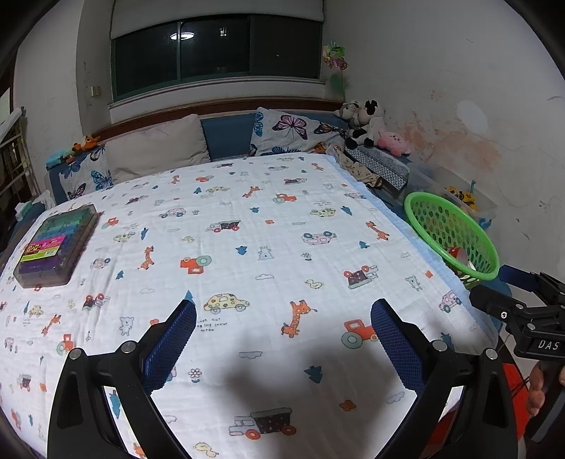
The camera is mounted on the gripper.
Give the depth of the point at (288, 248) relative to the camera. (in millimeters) about 310 mm
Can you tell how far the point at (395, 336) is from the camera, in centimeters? about 7.2 cm
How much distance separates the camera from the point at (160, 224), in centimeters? about 34.9 cm
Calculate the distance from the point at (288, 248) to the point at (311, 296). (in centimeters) about 8.7 cm
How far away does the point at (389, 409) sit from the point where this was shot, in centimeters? about 13.9 cm
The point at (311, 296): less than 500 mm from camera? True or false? true
